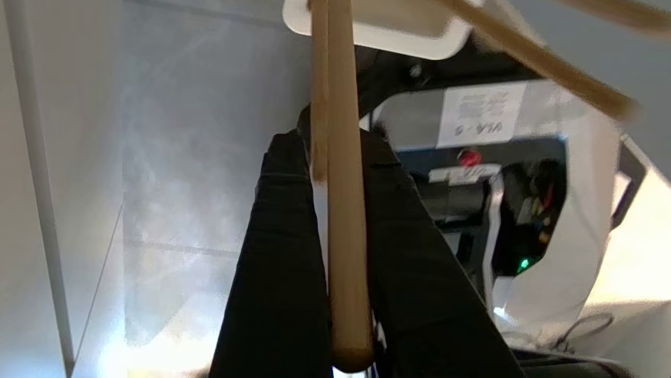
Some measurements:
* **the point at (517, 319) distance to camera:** 99.6 cm
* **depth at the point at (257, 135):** 96.2 cm
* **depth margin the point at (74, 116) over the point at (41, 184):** 8.0 cm
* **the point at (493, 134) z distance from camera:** 68.3 cm
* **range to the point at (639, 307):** 139.3 cm
